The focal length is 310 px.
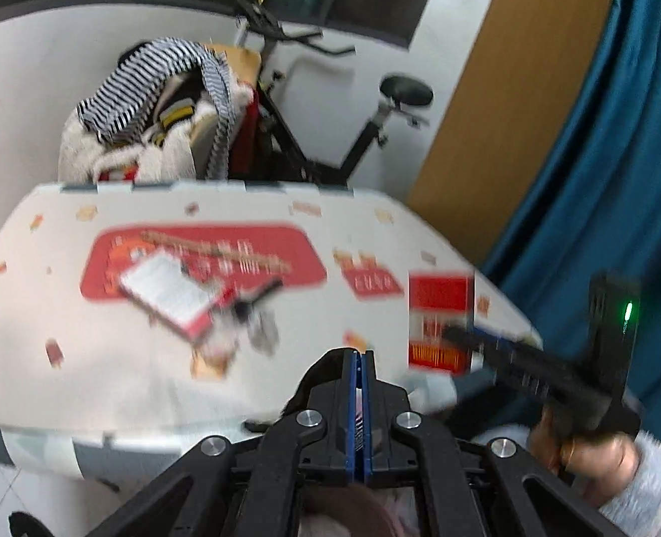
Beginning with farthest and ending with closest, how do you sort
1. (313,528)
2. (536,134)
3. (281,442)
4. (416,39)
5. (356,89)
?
(356,89)
(416,39)
(536,134)
(313,528)
(281,442)

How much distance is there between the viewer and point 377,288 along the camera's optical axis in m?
0.485

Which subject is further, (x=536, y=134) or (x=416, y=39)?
(x=416, y=39)

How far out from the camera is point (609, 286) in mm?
138

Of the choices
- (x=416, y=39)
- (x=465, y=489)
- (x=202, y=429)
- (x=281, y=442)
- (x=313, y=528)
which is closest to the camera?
(x=465, y=489)

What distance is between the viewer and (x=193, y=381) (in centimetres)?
28.4

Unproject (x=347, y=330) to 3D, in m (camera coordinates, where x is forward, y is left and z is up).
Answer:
(0.399, -0.021, -0.081)

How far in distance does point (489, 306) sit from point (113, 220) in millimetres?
713

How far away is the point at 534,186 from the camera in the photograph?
0.655 m

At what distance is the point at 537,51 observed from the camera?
1.632ft

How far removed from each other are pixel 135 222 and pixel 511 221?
878mm

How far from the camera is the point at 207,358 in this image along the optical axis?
31.0cm

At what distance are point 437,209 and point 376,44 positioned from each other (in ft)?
2.955

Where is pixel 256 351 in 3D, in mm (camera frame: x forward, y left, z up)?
(337, 86, -94)

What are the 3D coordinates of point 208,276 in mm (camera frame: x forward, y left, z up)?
(411, 172, -11)

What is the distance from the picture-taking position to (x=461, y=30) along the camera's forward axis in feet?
3.074

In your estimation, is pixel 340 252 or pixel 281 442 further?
pixel 340 252

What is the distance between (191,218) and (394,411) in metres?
0.530

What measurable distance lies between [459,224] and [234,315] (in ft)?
2.229

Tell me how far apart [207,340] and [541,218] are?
0.789 metres

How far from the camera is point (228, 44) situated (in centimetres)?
123.8

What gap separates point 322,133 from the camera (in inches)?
54.68

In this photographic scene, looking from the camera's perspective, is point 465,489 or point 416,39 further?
point 416,39
